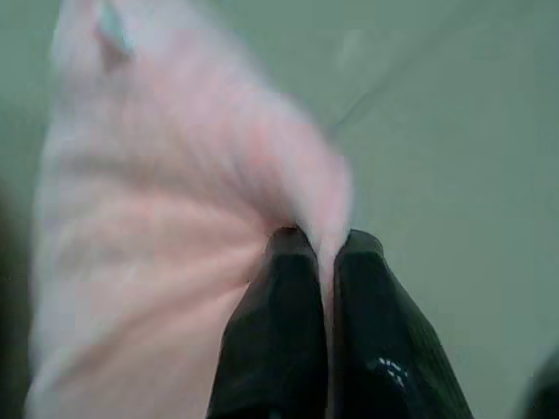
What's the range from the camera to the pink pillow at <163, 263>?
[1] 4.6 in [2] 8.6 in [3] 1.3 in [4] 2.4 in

[1] 4.6 in

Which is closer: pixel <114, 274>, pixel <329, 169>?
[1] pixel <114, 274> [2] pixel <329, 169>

[2] pixel <329, 169>

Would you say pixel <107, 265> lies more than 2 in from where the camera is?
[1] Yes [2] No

[1] Yes

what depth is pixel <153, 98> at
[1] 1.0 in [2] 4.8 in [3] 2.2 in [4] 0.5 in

[2] 4.8 in

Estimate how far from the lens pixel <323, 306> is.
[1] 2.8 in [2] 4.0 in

[1] 2.8 in

